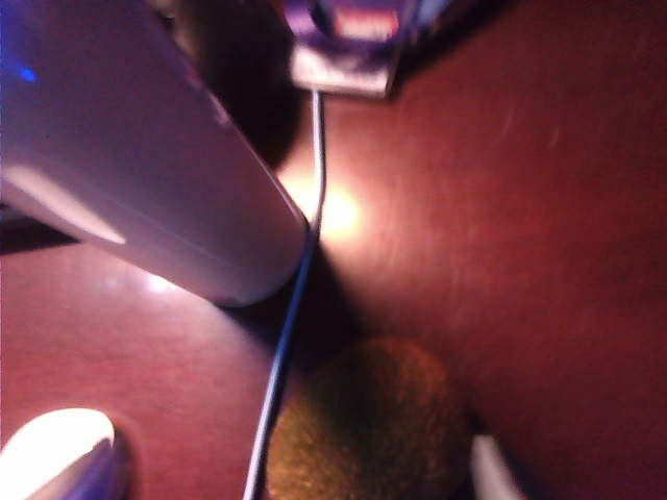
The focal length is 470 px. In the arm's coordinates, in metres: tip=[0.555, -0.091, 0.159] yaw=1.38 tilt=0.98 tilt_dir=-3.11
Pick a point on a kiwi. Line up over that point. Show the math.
Kiwi: pixel (365, 422)
Going straight down, the gripper lands at: (362, 452)
Error right in the picture ≈ 0.000 m
Error up in the picture ≈ 0.008 m
Picture right, in the arm's axes = (cos(yaw), sin(yaw)) = (cos(1.38), sin(1.38)) = (0.190, 0.982)
Picture up, in the arm's axes = (-sin(yaw), cos(yaw)) = (-0.982, 0.190)
Move = error right × picture right + error up × picture up = 0.000 × (0.190, 0.982) + 0.008 × (-0.982, 0.190) = (-0.008, 0.002) m
New position = tip + move = (0.555, -0.091) + (-0.008, 0.002) = (0.547, -0.089) m
Distance to move = √((-0.008)² + 0.002²) = 0.008 m
Already lined up (within 0.02 m)? 0.008 < 0.02, so yes
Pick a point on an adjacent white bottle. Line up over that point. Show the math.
Adjacent white bottle: pixel (137, 157)
Going straight down, the gripper lands at: (362, 452)
Error right in the picture ≈ -0.043 m
Error up in the picture ≈ 0.067 m
Picture right, in the arm's axes = (cos(yaw), sin(yaw)) = (cos(1.38), sin(1.38)) = (0.190, 0.982)
Picture up, in the arm's axes = (-sin(yaw), cos(yaw)) = (-0.982, 0.190)
Move = error right × picture right + error up × picture up = -0.043 × (0.190, 0.982) + 0.067 × (-0.982, 0.190) = (-0.074, -0.029) m
New position = tip + move = (0.555, -0.091) + (-0.074, -0.029) = (0.481, -0.120) m
Distance to move = √((-0.074)² + (-0.029)²) = 0.079 m
Already lined up (within 0.02 m)? 0.079 ≥ 0.02, so no
